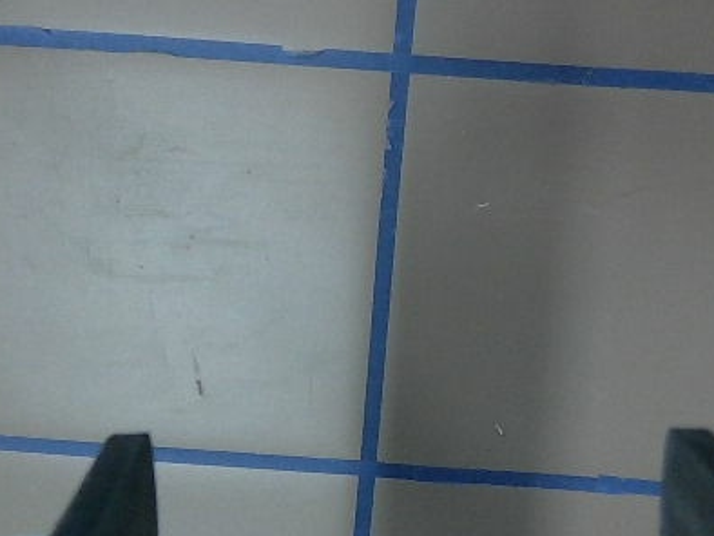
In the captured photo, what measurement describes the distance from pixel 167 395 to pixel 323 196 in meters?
0.151

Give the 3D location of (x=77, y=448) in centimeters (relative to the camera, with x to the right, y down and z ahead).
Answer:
(-16.8, 10.8, 50.9)

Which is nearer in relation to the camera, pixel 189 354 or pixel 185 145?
pixel 185 145

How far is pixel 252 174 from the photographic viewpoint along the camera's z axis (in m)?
0.465

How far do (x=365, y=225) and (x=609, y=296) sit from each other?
14.4 cm

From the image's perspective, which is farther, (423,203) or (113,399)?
(113,399)

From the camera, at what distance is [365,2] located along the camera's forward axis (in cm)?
44.1

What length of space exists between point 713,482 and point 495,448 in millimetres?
390

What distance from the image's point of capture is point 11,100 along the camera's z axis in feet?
1.494

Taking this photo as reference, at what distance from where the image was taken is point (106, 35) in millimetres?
446

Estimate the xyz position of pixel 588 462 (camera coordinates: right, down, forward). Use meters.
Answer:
(0.137, 0.116, 0.509)

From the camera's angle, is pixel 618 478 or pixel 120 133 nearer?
pixel 120 133

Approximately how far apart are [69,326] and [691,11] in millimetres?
383

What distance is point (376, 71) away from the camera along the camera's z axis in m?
0.451

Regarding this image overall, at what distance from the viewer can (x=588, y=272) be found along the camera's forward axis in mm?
478

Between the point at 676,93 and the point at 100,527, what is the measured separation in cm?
41.5

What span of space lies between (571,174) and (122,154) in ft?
0.809

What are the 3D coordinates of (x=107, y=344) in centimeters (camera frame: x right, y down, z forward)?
(-14.5, 4.5, 49.2)

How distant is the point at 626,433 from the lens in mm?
504

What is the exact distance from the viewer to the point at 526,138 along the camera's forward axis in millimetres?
459

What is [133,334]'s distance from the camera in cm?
49.0
